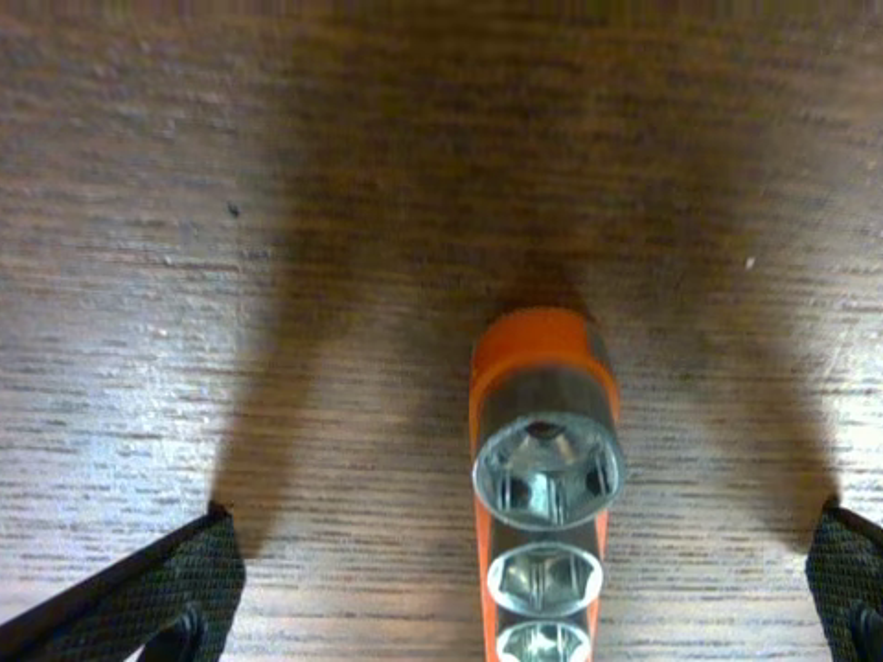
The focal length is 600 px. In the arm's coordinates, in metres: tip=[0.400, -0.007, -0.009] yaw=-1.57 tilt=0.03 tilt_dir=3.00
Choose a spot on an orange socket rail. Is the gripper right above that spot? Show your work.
Orange socket rail: pixel (536, 333)
Where the gripper would land: (523, 543)
Error right in the picture ≈ 0.002 m
Error up in the picture ≈ 0.040 m
Picture right, in the arm's axes = (cos(yaw), sin(yaw)) = (cos(-1.57), sin(-1.57)) = (0.001, -1.000)
Picture up, in the arm's axes = (-sin(yaw), cos(yaw)) = (1.000, 0.001)
Move = error right × picture right + error up × picture up = 0.002 × (0.001, -1.000) + 0.040 × (1.000, 0.001) = (0.040, -0.002) m
Goal = tip + move = (0.400, -0.007) + (0.040, -0.002) = (0.440, -0.009) m
Distance to move = √(0.040² + (-0.002)²) = 0.040 m
Lined up (within 0.02 m)? 0.040 ≥ 0.02, so no
